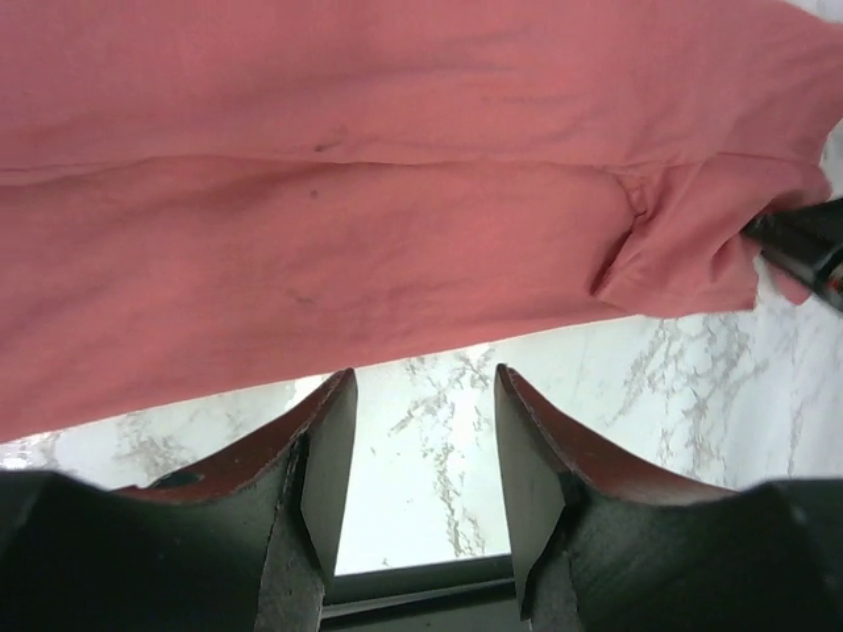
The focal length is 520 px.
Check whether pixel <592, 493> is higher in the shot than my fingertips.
nope
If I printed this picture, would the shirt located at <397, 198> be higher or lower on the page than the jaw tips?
higher
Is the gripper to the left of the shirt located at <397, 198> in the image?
nope
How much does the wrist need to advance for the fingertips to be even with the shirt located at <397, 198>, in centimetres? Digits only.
14.7
